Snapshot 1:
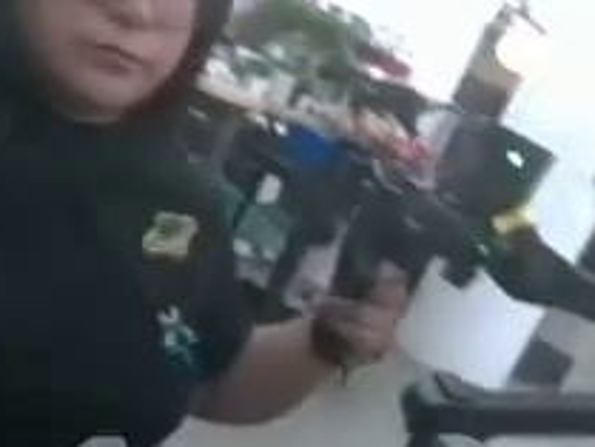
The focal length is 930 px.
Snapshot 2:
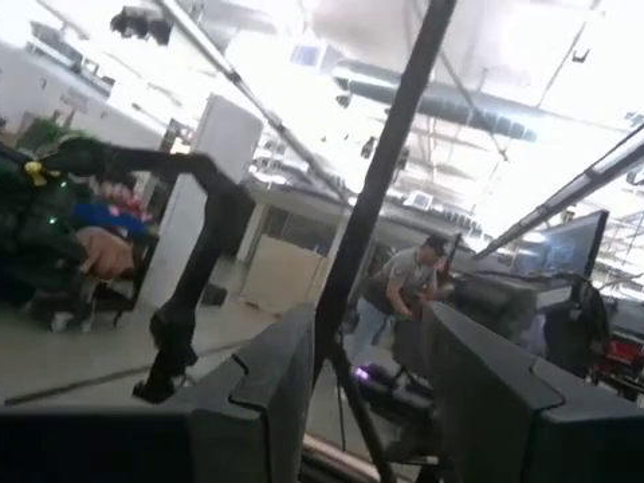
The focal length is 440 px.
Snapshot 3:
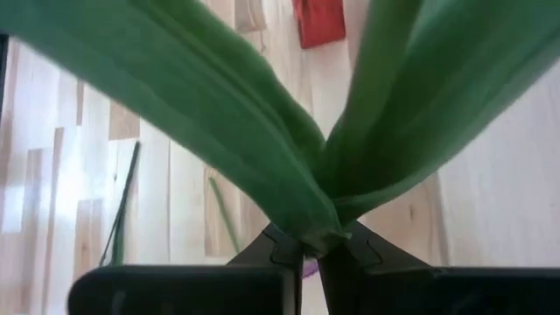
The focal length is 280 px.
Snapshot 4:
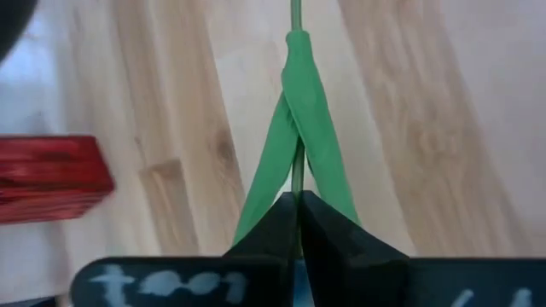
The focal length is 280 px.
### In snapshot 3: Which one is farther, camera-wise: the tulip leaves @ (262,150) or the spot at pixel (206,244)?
The spot at pixel (206,244)

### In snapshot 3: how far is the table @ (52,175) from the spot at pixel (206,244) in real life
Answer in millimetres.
Approximately 241 millimetres

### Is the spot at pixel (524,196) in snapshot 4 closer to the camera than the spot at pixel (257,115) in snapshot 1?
Yes

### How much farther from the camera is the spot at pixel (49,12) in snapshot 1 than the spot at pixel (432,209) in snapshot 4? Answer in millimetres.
491 millimetres

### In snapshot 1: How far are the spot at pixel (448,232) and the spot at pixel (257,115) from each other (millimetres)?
Approximately 2935 millimetres

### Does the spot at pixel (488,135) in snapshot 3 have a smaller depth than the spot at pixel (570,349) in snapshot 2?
Yes

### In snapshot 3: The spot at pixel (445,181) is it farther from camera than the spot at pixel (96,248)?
No

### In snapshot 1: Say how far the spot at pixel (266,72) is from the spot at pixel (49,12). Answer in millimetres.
Approximately 3280 millimetres

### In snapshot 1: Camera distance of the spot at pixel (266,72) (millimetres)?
Approximately 3879 millimetres

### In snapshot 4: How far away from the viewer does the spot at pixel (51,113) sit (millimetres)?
Approximately 242 millimetres

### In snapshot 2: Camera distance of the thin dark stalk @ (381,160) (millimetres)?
Approximately 716 millimetres

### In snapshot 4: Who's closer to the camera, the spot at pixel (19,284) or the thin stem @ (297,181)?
The thin stem @ (297,181)

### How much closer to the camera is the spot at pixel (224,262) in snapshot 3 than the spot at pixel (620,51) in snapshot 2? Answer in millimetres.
2579 millimetres

